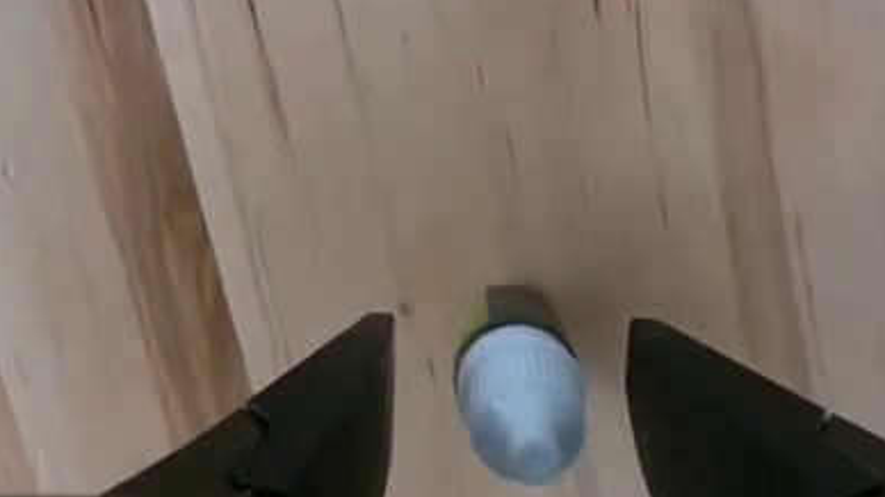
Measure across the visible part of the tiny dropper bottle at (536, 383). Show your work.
Actual size ~ 1.7 cm
Opposite edges: (458, 389), (583, 380)
Apparent size = sqrt((583 - 458)**2 + (389 - 380)**2) = 125 px
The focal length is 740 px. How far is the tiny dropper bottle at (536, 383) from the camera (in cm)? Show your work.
Depth = focal length * actual size / apparent size = 740 * 1.7 / 125 = 10.1 cm
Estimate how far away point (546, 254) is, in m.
0.129
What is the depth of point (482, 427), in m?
0.094
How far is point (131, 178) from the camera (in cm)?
12.7
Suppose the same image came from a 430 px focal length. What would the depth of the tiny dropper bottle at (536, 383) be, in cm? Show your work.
Depth = focal length * actual size / apparent size = 430 * 1.7 / 125 = 5.8 cm
